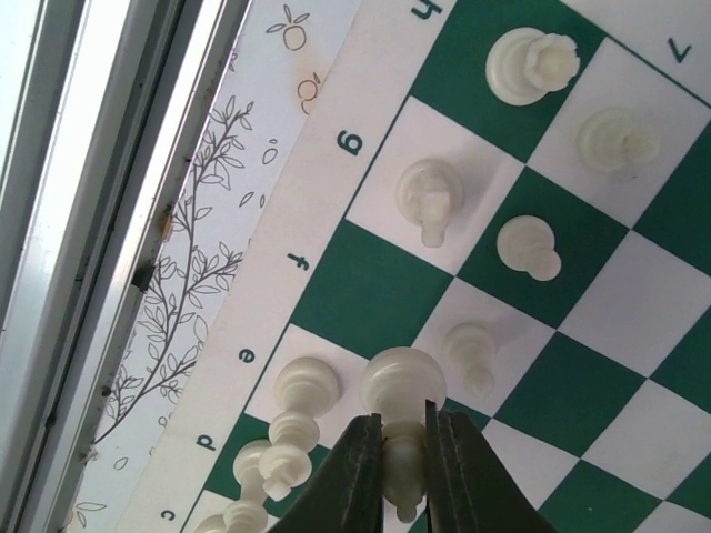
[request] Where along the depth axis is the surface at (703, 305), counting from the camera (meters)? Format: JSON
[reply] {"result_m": 0.135}
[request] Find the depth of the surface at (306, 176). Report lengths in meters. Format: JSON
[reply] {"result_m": 0.132}
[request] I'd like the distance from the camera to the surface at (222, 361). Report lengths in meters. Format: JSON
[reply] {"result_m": 0.154}
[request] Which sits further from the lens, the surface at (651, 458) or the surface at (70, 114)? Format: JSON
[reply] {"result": "surface at (651, 458)"}
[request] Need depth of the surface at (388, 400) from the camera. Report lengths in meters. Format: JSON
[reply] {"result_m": 0.101}
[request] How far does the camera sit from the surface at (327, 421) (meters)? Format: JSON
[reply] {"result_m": 0.158}
